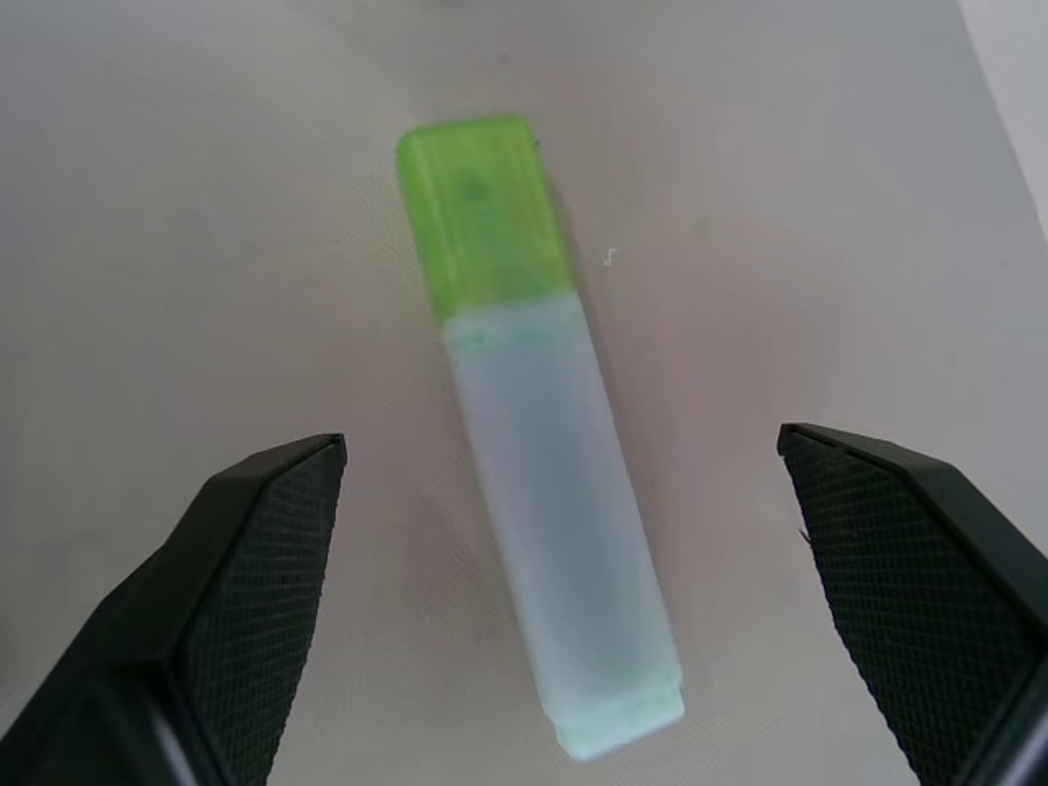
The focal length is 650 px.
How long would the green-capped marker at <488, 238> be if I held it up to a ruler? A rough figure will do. around 12 cm
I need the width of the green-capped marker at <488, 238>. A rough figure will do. around 3 cm
